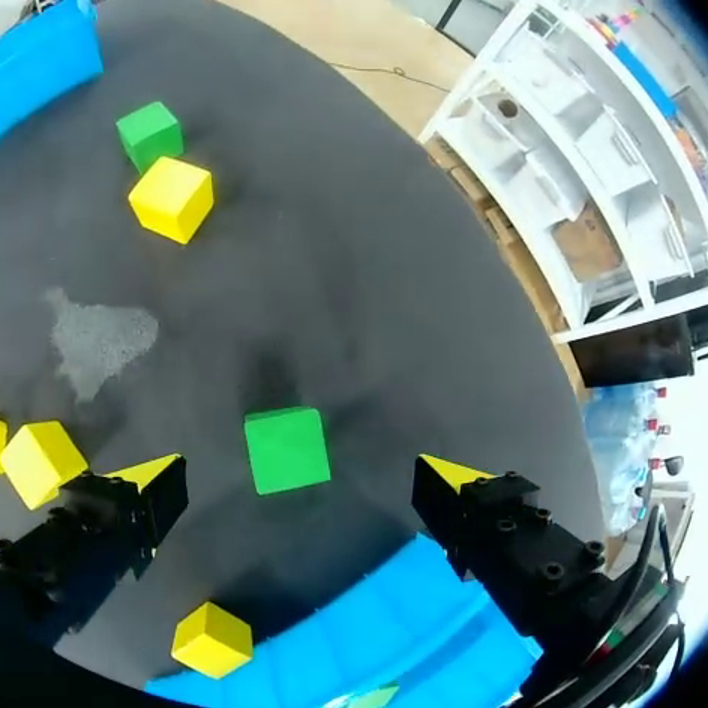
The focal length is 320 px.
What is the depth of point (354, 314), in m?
0.162
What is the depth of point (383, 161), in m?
0.182
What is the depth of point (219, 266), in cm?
15.1
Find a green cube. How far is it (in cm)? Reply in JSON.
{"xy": [288, 452], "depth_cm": 11.7}
